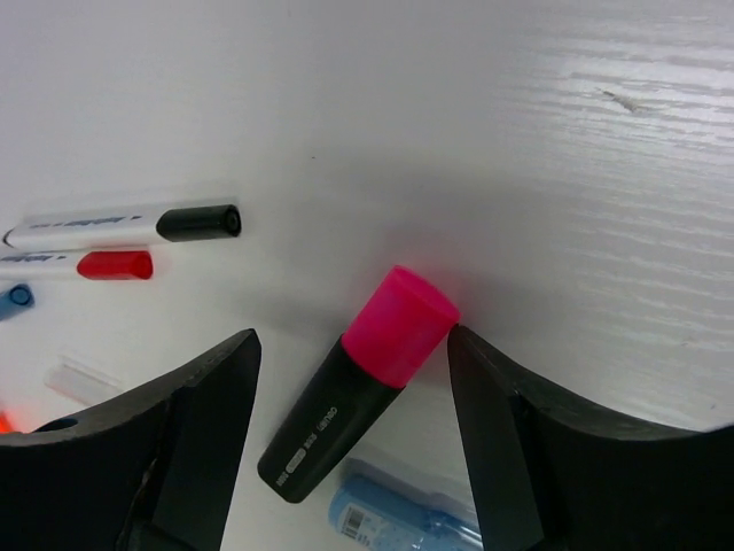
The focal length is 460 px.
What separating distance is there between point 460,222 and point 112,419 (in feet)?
0.348

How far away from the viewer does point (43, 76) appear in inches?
7.49

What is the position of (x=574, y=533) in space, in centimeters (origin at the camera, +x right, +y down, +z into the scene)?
(2.9, 3.7, 6.5)

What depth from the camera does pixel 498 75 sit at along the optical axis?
0.425 feet

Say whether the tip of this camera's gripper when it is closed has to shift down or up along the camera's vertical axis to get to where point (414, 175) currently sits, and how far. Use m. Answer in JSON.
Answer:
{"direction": "up", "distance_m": 0.052}

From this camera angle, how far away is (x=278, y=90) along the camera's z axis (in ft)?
0.506

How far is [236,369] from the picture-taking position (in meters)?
0.123

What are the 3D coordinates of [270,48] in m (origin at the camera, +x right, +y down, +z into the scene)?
(-0.033, -0.078, 0.152)

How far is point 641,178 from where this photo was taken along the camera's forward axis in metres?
0.122

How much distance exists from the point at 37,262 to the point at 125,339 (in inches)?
2.13

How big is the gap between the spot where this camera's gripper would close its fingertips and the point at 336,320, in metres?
0.018

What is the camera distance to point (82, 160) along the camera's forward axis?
0.630ft

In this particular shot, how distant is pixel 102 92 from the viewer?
0.593 feet

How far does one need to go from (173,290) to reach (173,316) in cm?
1.1

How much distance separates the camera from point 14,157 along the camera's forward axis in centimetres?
20.6

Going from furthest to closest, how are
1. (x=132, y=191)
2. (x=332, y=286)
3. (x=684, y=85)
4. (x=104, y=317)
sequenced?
1. (x=104, y=317)
2. (x=132, y=191)
3. (x=332, y=286)
4. (x=684, y=85)

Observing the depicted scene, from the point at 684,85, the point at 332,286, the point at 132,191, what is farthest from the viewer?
the point at 132,191

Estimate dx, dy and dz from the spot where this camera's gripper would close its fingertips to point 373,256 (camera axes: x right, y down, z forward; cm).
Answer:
(0.7, -2.7, 0.6)

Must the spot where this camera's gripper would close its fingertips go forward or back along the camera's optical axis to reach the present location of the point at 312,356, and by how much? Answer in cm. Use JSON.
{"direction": "forward", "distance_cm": 2.3}

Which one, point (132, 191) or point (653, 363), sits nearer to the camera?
point (653, 363)

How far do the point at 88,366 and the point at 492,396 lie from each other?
0.204 meters

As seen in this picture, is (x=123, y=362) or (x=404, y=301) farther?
(x=123, y=362)

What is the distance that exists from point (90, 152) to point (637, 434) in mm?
214

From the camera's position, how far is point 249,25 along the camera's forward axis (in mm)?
153

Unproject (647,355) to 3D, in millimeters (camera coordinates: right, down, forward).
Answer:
(81, 22, 131)

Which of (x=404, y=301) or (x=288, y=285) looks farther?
(x=288, y=285)

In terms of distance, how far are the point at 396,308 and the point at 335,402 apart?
0.038 m
